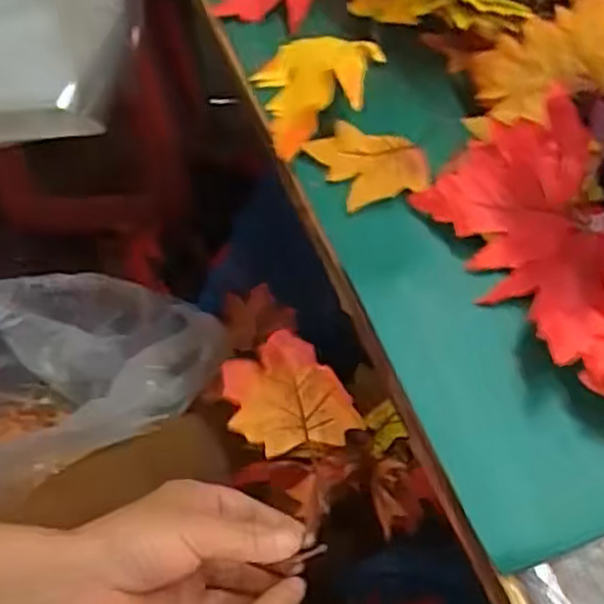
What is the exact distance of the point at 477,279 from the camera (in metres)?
0.41

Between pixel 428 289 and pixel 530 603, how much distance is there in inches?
7.01

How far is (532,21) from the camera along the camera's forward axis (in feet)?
1.51

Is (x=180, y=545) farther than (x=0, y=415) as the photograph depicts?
No

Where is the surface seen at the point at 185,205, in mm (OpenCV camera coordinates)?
(-198, -166, 1214)

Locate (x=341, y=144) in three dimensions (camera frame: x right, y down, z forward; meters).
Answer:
(0.026, -0.103, 0.459)

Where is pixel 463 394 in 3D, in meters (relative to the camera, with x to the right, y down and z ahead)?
(0.096, 0.055, 0.417)

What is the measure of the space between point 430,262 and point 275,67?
0.633 ft

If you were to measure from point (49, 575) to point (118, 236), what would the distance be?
0.94 m

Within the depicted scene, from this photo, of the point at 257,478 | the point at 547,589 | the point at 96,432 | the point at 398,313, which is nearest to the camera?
the point at 547,589

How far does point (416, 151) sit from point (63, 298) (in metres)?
0.52

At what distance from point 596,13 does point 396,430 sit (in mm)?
349

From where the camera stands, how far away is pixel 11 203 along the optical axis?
1235 millimetres

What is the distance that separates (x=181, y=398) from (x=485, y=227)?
1.113 feet

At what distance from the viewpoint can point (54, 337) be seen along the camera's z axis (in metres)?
0.82

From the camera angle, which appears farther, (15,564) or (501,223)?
(501,223)

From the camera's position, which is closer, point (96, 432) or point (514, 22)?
point (514, 22)

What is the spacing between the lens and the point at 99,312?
82.5cm

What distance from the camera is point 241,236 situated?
1.13m

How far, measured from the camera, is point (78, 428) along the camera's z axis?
0.60m

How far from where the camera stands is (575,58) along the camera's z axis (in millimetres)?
447

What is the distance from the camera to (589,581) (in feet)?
1.07

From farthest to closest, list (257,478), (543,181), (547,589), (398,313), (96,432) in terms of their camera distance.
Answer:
1. (96,432)
2. (257,478)
3. (398,313)
4. (543,181)
5. (547,589)
